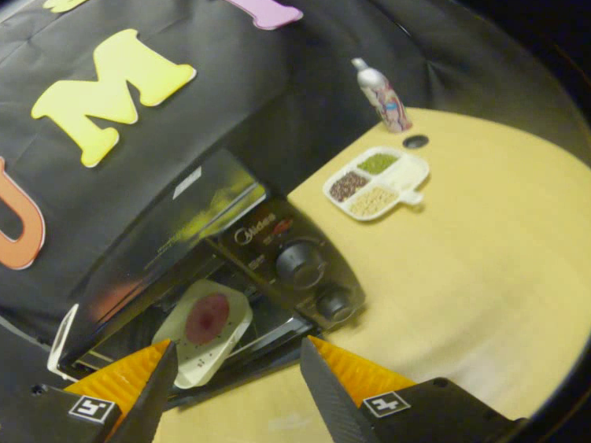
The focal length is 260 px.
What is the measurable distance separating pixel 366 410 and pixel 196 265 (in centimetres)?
14.2

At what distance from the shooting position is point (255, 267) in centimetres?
17.2

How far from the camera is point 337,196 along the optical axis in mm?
431

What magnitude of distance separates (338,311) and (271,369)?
4.80 inches

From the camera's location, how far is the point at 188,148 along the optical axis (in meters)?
0.505

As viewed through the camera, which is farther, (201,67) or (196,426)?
(201,67)

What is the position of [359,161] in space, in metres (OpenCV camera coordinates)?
(0.128, -0.131, 0.466)

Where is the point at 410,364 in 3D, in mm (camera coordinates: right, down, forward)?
(123, 146, 187)

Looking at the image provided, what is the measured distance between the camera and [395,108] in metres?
0.434

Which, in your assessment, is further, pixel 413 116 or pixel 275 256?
pixel 413 116

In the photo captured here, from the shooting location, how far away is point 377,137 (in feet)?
1.714

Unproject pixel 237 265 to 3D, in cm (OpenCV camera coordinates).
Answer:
(-3.9, 3.4, 16.6)

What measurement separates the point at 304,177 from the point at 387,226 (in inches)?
13.46

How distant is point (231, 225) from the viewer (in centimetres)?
15.4

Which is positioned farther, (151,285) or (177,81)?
(177,81)

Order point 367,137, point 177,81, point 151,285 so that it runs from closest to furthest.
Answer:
1. point 151,285
2. point 177,81
3. point 367,137

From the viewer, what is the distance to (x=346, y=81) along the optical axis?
0.565m

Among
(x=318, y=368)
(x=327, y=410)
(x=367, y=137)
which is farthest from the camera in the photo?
(x=367, y=137)

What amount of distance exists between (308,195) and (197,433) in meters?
0.509

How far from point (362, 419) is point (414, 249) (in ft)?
0.848

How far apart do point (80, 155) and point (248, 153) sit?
40.2 cm

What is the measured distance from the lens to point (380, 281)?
28.2 centimetres

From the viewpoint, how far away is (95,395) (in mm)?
53
